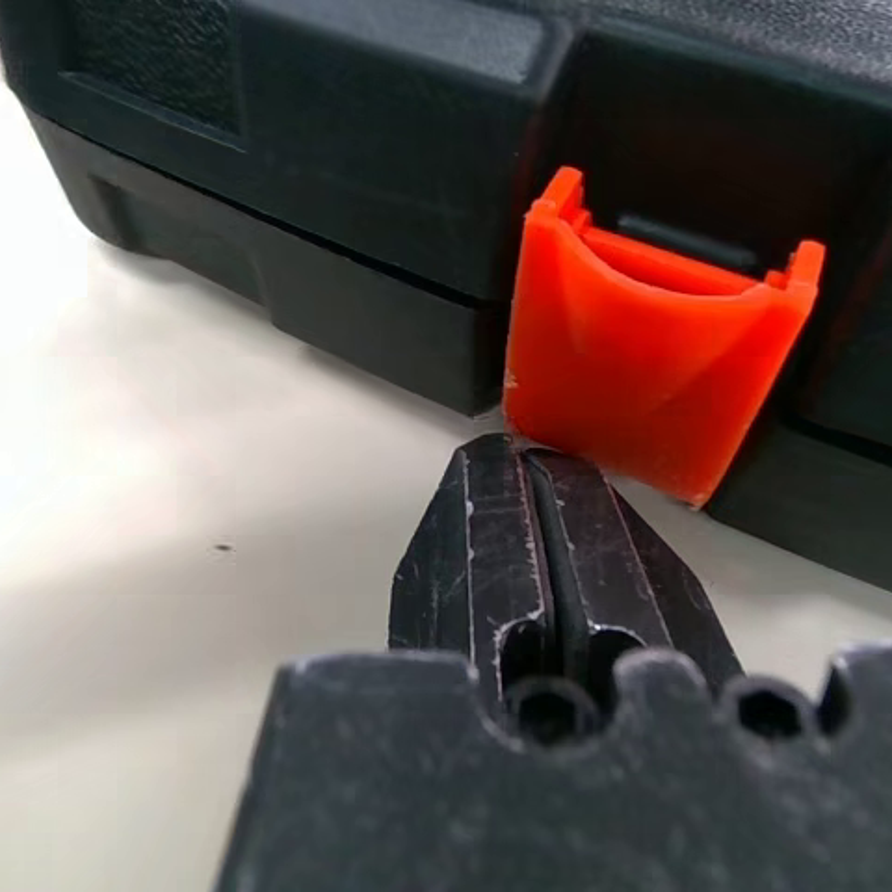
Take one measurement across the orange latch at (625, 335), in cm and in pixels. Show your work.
Real size ≈ 2.6 cm
Endpoints: (513, 301), (775, 380)
Size in the image = √((775 - 513)² + (380 - 301)²) = 274 px
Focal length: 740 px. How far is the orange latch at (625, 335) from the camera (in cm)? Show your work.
Distance = focal length · real size / size in the image = 740 · 2.6 / 274 = 7.0 cm
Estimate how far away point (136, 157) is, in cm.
10.1
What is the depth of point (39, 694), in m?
0.09
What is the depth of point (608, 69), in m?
0.07
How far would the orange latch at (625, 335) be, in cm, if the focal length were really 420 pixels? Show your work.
Distance = focal length · real size / size in the image = 420 · 2.6 / 274 = 4.0 cm
